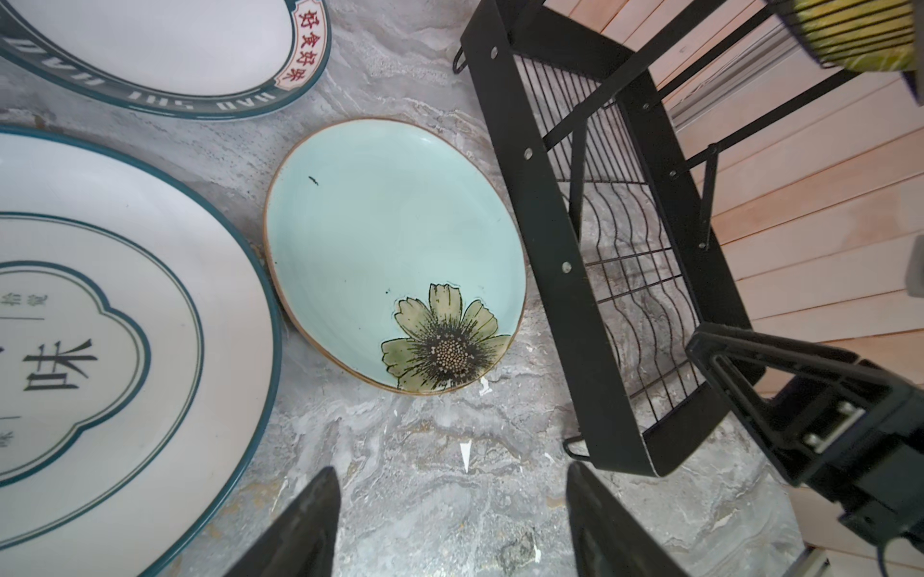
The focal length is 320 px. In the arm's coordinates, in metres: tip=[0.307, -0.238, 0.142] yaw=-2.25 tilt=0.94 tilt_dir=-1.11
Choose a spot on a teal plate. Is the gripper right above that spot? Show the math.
Teal plate: at (390, 239)
Spot straight below the gripper: (345, 456)
Gap right in the picture: about 0.016 m
Gap up in the picture: about 0.140 m
Picture right, in the arm's axes = (cos(yaw), sin(yaw)) = (cos(-2.25), sin(-2.25)) = (-0.628, -0.778)
Picture up, in the arm's axes = (-sin(yaw), cos(yaw)) = (0.778, -0.628)
Move = gap right * picture right + gap up * picture up = 0.016 * (-0.628, -0.778) + 0.140 * (0.778, -0.628) = (0.099, -0.100) m
Goal = tip + move = (0.307, -0.238) + (0.099, -0.100) = (0.406, -0.338) m
Distance to move = sqrt(0.099^2 + (-0.100)^2) = 0.141 m
Lined up (within 0.02 m)? 0.141 >= 0.02, so no
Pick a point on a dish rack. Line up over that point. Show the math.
Dish rack: at (545, 239)
Spot straight below the gripper: (345, 456)
Gap right in the picture: about 0.136 m
Gap up in the picture: about 0.151 m
Picture right, in the arm's axes = (cos(yaw), sin(yaw)) = (cos(-2.25), sin(-2.25)) = (-0.628, -0.778)
Picture up, in the arm's axes = (-sin(yaw), cos(yaw)) = (0.778, -0.628)
Move = gap right * picture right + gap up * picture up = 0.136 * (-0.628, -0.778) + 0.151 * (0.778, -0.628) = (0.032, -0.201) m
Goal = tip + move = (0.307, -0.238) + (0.032, -0.201) = (0.339, -0.439) m
Distance to move = sqrt(0.032^2 + (-0.201)^2) = 0.204 m
Already lined up (within 0.02 m)? 0.204 >= 0.02, so no
